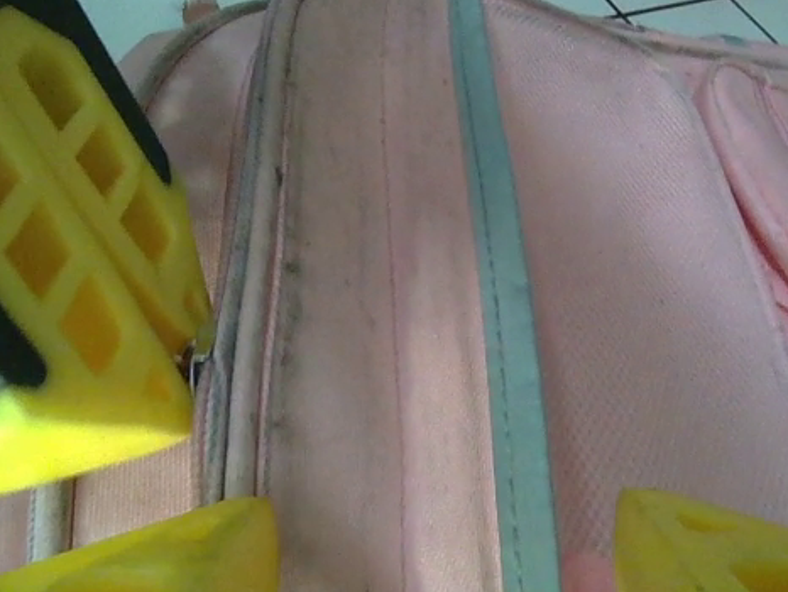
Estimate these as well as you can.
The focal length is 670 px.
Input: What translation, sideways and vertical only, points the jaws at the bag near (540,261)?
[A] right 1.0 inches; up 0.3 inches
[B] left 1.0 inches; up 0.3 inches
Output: A
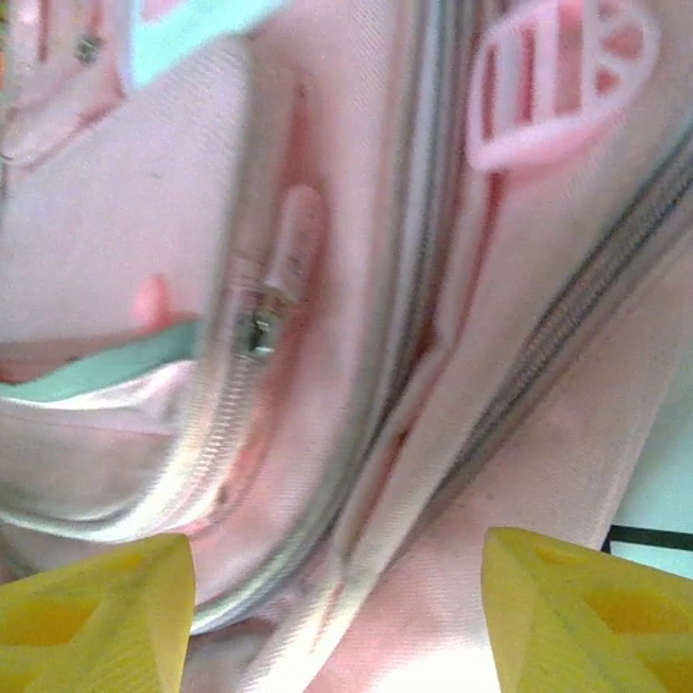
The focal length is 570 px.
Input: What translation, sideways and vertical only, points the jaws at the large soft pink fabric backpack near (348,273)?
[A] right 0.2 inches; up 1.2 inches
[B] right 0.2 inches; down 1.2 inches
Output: A
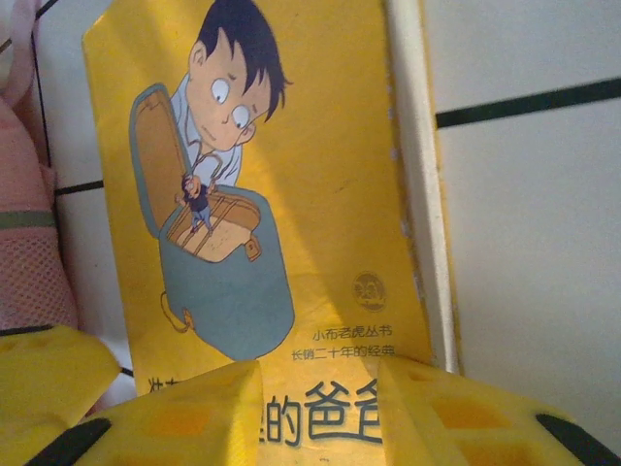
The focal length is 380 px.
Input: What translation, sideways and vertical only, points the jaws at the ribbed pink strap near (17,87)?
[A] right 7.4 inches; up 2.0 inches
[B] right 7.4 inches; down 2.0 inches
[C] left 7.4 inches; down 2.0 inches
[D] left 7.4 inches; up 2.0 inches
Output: D
